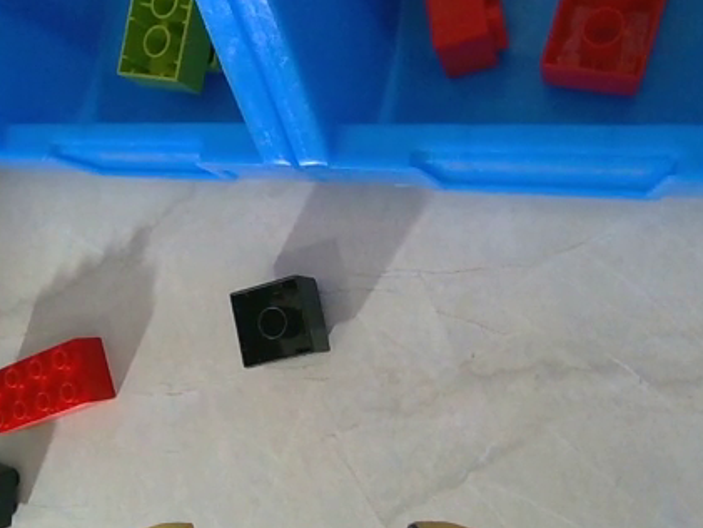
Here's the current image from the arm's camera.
the spot at x=336, y=241 camera range:
11 inches
the spot at x=182, y=234 depth (from camera):
12 inches
3D distance between the spot at x=336, y=241 and the spot at x=217, y=522:
5 inches
range to the spot at x=513, y=365:
10 inches
depth reading for the spot at x=87, y=413:
12 inches
range to the spot at x=217, y=522:
11 inches
the spot at x=227, y=218 camera distance:
12 inches
